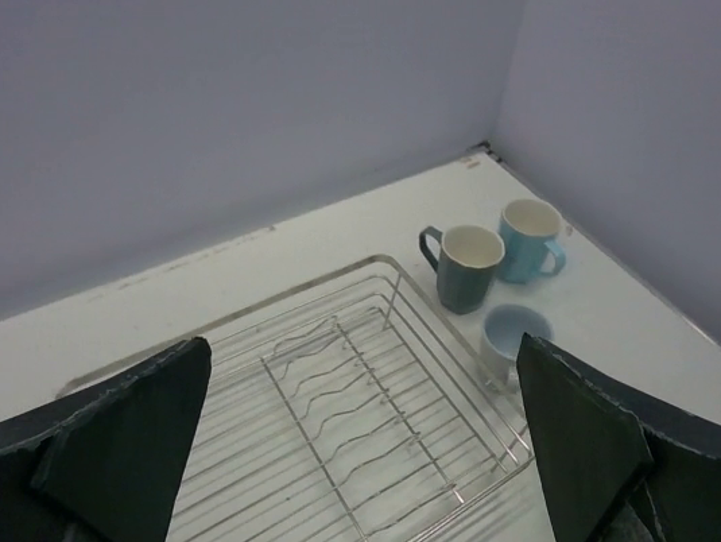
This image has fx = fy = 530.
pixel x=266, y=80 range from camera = 29.1 in.
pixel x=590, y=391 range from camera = 4.0 in.
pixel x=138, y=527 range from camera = 4.5 in.
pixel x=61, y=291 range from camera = 31.2 in.
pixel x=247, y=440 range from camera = 24.1 in.
